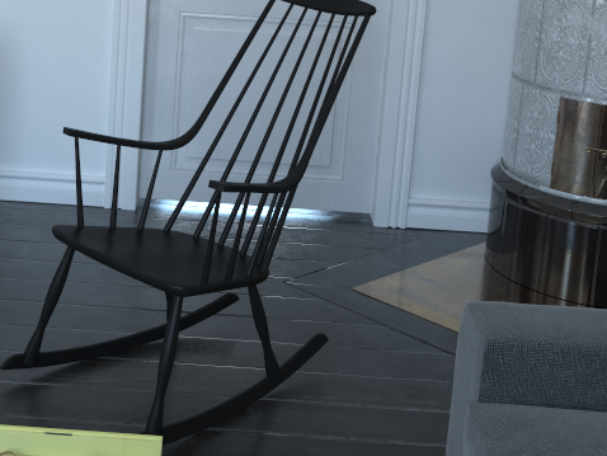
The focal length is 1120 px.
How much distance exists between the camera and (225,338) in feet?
10.9

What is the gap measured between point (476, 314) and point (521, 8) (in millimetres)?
1791

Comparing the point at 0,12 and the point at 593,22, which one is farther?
the point at 0,12

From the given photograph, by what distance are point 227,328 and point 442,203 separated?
52.2 inches

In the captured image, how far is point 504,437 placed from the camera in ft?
7.05

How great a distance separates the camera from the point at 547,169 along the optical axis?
3.80 metres

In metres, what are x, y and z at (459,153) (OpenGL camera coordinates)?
(0.60, 0.29, -4.36)

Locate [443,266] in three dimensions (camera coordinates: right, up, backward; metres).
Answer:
(0.49, -0.13, -4.05)

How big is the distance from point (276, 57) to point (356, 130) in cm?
42

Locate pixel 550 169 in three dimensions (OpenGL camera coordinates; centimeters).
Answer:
(81, 20, -379)

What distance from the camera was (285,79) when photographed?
4.29 metres

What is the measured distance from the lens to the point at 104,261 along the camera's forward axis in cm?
272

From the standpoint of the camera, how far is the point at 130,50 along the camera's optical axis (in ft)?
13.6

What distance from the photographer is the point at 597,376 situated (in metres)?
2.28

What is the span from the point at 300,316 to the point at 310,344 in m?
0.38

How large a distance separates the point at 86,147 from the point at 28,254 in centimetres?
63

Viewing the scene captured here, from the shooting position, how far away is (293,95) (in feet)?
14.1

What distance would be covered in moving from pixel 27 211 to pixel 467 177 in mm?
1689

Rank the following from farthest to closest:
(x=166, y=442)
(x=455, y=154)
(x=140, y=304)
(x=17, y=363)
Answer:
(x=455, y=154), (x=140, y=304), (x=17, y=363), (x=166, y=442)

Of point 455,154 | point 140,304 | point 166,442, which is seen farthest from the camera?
point 455,154

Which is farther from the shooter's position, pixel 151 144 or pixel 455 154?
pixel 455 154

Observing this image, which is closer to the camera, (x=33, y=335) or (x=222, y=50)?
(x=33, y=335)

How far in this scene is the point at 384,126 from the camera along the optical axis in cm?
428
